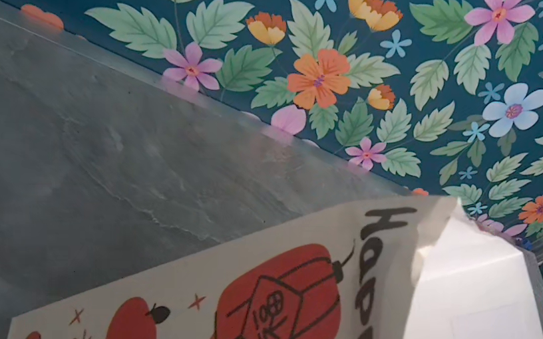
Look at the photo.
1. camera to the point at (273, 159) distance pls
21.4 inches
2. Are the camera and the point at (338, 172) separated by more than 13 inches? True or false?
true
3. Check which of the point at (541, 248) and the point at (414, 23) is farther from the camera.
the point at (541, 248)
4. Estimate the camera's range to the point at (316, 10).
19.3 inches
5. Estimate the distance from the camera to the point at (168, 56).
21.1 inches
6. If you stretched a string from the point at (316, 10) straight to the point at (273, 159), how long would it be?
6.2 inches
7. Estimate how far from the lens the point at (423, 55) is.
20.5 inches
